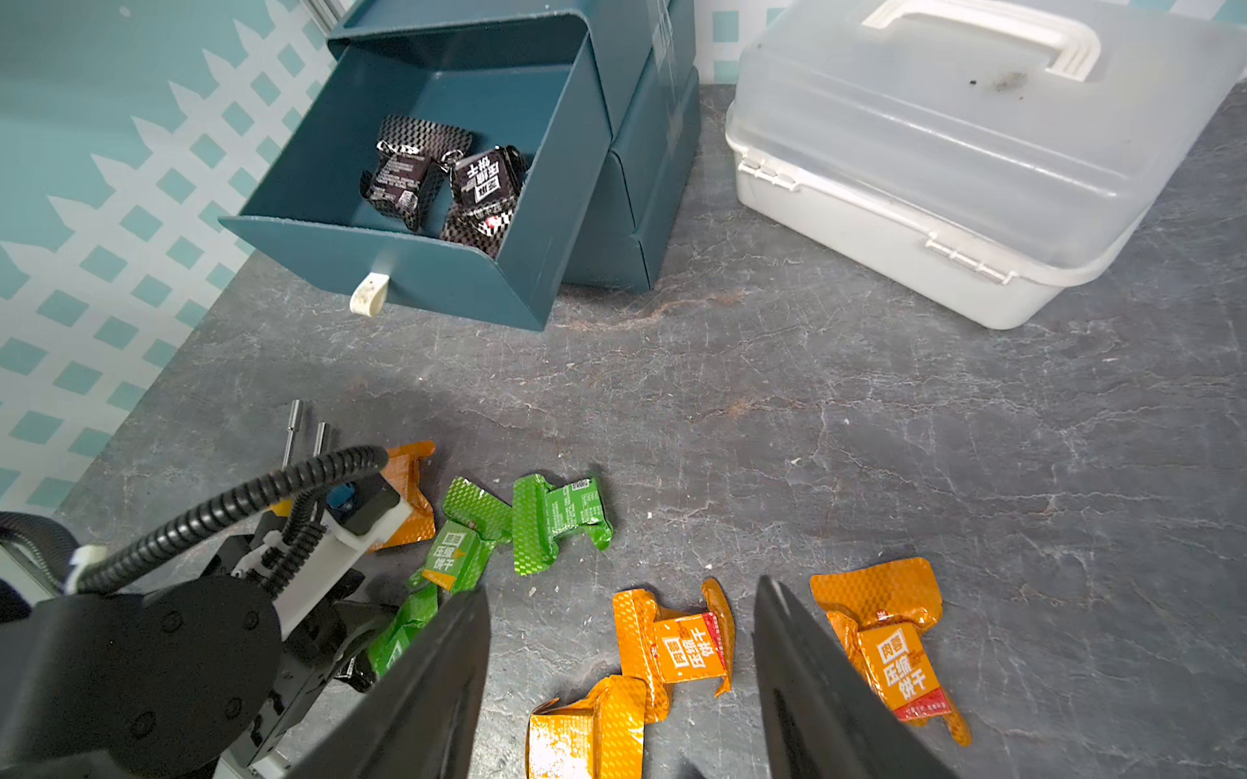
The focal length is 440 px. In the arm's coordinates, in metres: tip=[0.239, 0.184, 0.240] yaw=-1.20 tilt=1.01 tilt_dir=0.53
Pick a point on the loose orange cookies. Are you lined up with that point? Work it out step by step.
Loose orange cookies: pixel (675, 646)
Spot straight below the gripper: (694, 642)
Error right in the picture ~ -0.013 m
Error up in the picture ~ -0.003 m
Picture right, in the arm's axes = (cos(yaw), sin(yaw)) = (cos(-1.20), sin(-1.20)) = (0.362, -0.932)
Picture up, in the arm's axes = (-sin(yaw), cos(yaw)) = (0.932, 0.362)
Move = error right * picture right + error up * picture up = -0.013 * (0.362, -0.932) + (-0.003) * (0.932, 0.362) = (-0.008, 0.011) m
New position = tip + move = (0.239, 0.184) + (-0.008, 0.011) = (0.231, 0.195) m
Length of the move = sqrt((-0.008)**2 + 0.011**2) = 0.014 m
Lined up (within 0.02 m)? 0.014 < 0.02, so yes
